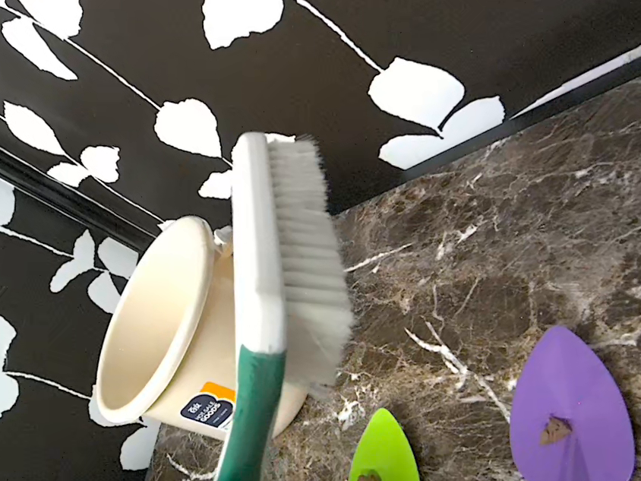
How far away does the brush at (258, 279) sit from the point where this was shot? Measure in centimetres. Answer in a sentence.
Measured from the camera, the brush at (258, 279) is 12.5 cm away.

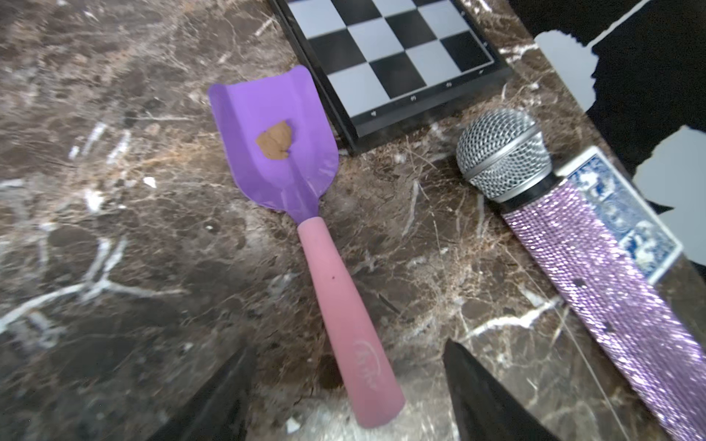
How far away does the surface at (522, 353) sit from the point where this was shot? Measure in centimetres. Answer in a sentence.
Measured from the camera, the surface at (522, 353) is 15.8 cm away.

